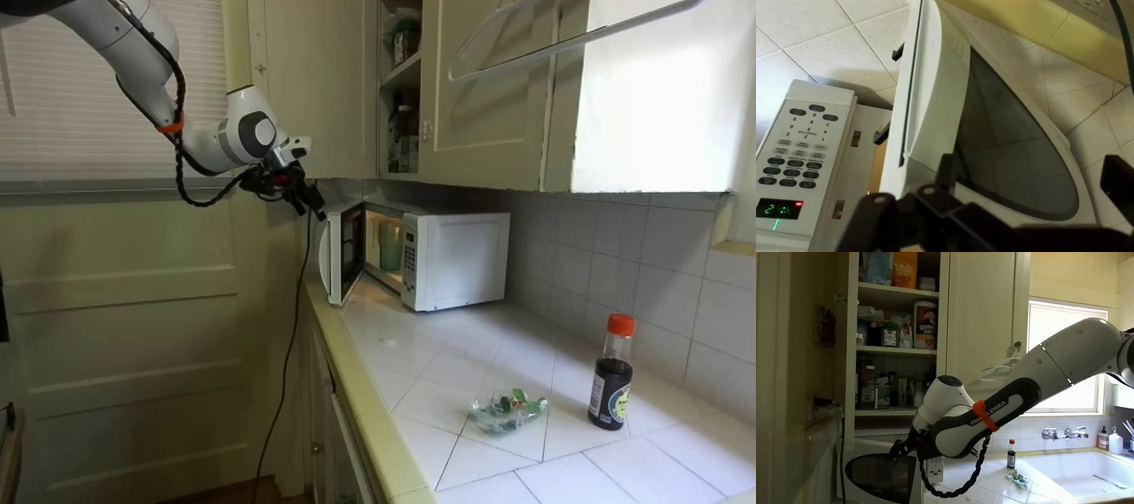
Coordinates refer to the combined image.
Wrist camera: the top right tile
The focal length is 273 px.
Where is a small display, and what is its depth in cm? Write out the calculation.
Position in the image: (777, 210)
Opposite edges: (777, 219), (778, 199)
Span in pixels = sqrt((778 - 777)^2 + (219 - 199)^2) = 20 px
Physical span ≈ 2.0 cm
Distance = focal length * physical span / span in pixels = 273 * 2.0 / 20 = 27.3 cm
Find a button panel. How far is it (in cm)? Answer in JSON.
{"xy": [796, 162], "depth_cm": 30.8}
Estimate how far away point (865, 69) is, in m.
0.390
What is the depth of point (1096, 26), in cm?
36.0
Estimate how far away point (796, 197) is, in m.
0.287
